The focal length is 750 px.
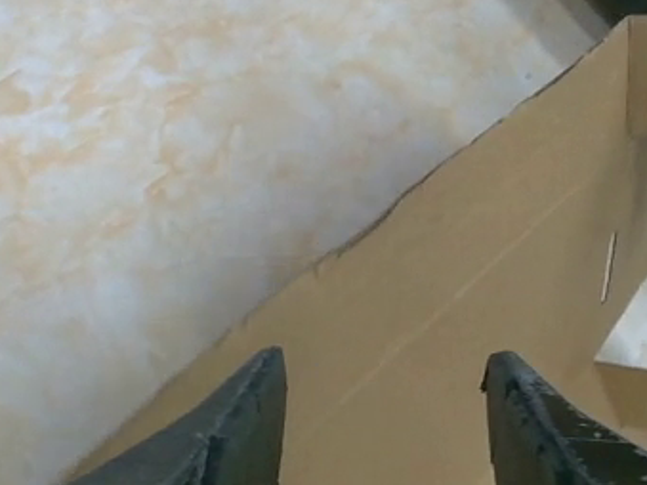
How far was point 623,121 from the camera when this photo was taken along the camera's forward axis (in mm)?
299

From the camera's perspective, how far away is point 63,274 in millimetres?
435

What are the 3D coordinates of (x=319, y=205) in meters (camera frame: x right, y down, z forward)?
(-0.002, -0.024, 0.493)

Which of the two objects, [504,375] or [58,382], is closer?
[504,375]

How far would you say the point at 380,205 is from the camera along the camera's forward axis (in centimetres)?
50.6

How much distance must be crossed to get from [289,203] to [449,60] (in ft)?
0.594

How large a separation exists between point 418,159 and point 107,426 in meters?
0.270

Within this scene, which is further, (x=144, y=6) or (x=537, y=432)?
(x=144, y=6)

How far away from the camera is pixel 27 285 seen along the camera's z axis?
428 mm

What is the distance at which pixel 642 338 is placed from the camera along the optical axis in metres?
0.523

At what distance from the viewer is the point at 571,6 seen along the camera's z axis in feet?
2.045

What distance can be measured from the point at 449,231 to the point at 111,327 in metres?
0.255

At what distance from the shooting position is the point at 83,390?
1.361ft

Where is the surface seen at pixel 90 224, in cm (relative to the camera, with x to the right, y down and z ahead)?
(-13.5, -1.0, 45.0)

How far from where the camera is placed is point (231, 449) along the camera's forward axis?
0.330 ft

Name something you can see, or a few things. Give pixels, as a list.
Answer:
- cardboard (495, 295)

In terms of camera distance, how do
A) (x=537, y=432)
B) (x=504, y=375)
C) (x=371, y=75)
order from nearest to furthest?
(x=537, y=432) → (x=504, y=375) → (x=371, y=75)

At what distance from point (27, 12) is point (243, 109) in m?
0.145
